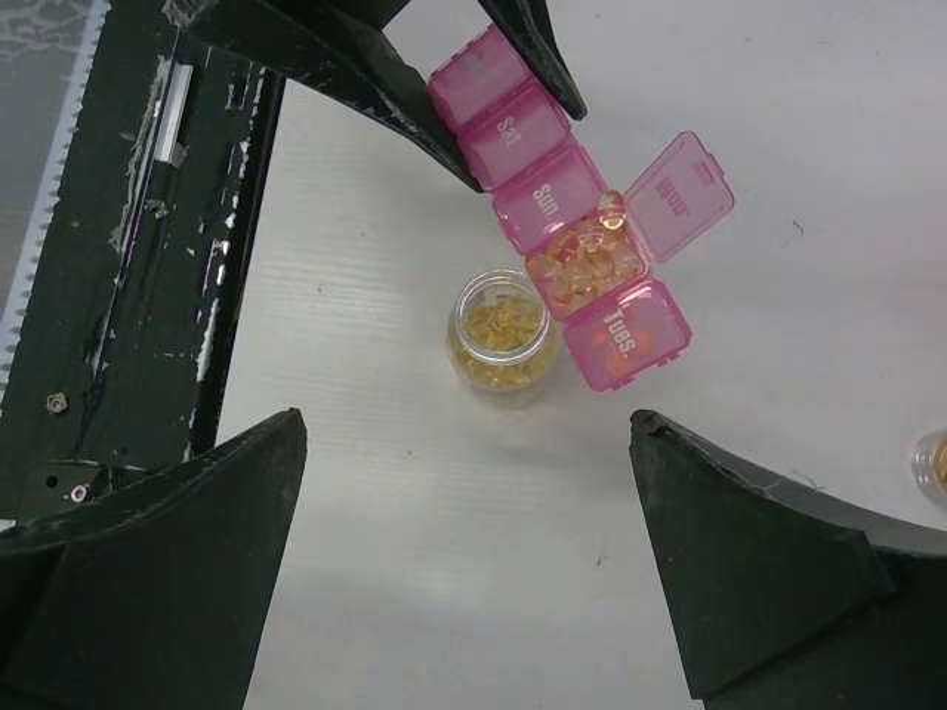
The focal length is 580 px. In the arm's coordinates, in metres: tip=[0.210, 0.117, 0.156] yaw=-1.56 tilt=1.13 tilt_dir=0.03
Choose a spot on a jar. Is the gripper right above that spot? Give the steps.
Jar: pixel (500, 329)
Where the gripper would land: (482, 459)
Error right in the picture ≈ 0.009 m
Error up in the picture ≈ 0.046 m
Picture right, in the arm's axes = (cos(yaw), sin(yaw)) = (cos(-1.56), sin(-1.56)) = (0.011, -1.000)
Picture up, in the arm's axes = (-sin(yaw), cos(yaw)) = (1.000, 0.011)
Move = error right × picture right + error up × picture up = 0.009 × (0.011, -1.000) + 0.046 × (1.000, 0.011) = (0.046, -0.008) m
New position = tip + move = (0.210, 0.117) + (0.046, -0.008) = (0.256, 0.109) m
Distance to move = √(0.046² + (-0.008)²) = 0.047 m
Lined up (within 0.02 m)? 0.047 ≥ 0.02, so no
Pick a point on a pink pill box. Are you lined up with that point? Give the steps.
Pink pill box: pixel (589, 240)
Where the gripper would land: (482, 459)
Error right in the picture ≈ 0.041 m
Error up in the picture ≈ 0.068 m
Picture right, in the arm's axes = (cos(yaw), sin(yaw)) = (cos(-1.56), sin(-1.56)) = (0.011, -1.000)
Picture up, in the arm's axes = (-sin(yaw), cos(yaw)) = (1.000, 0.011)
Move = error right × picture right + error up × picture up = 0.041 × (0.011, -1.000) + 0.068 × (1.000, 0.011) = (0.068, -0.040) m
New position = tip + move = (0.210, 0.117) + (0.068, -0.040) = (0.278, 0.077) m
Distance to move = √(0.068² + (-0.040)²) = 0.079 m
Lined up (within 0.02 m)? 0.079 ≥ 0.02, so no
